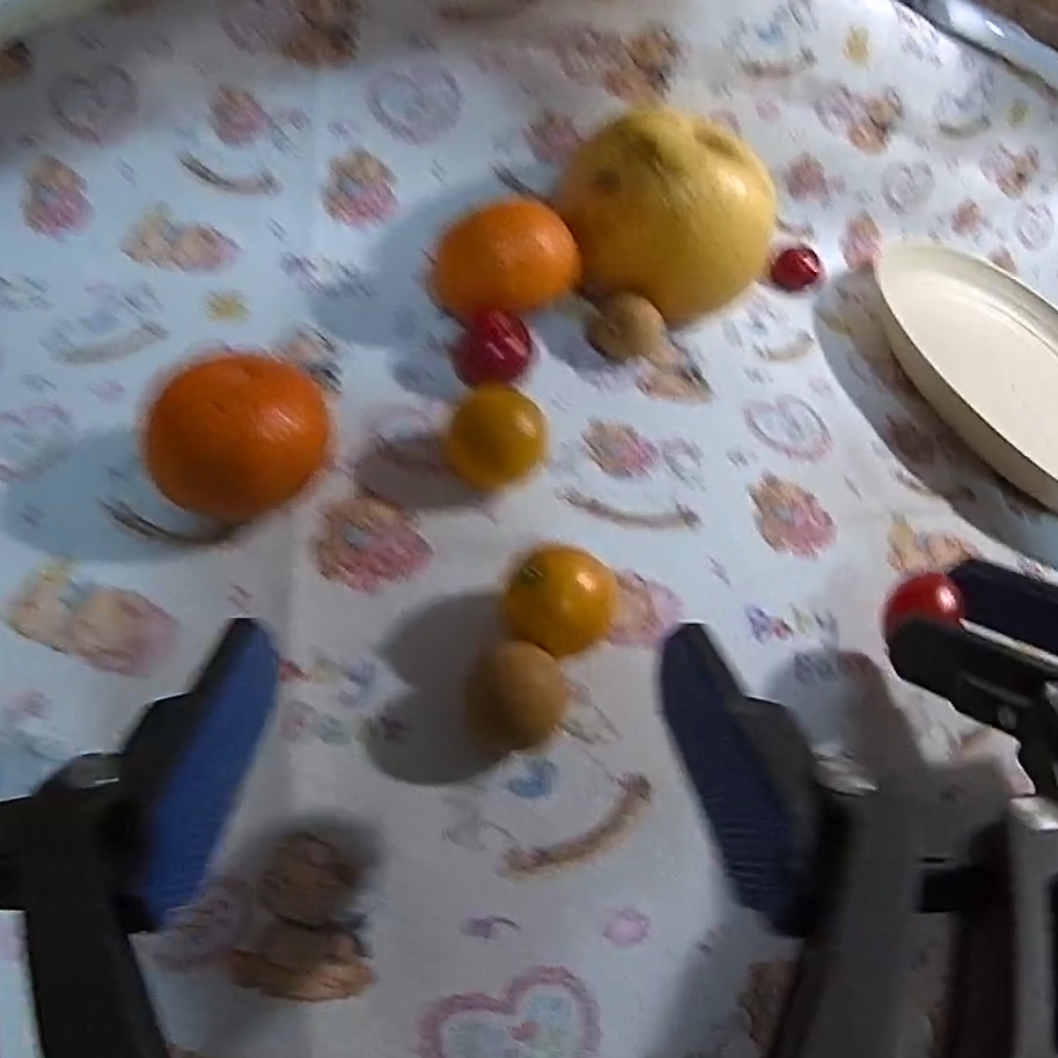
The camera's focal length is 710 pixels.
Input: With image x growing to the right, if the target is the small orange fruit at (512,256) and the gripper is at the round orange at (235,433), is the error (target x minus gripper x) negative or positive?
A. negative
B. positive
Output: B
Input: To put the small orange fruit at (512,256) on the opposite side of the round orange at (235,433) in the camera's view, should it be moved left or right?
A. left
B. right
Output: A
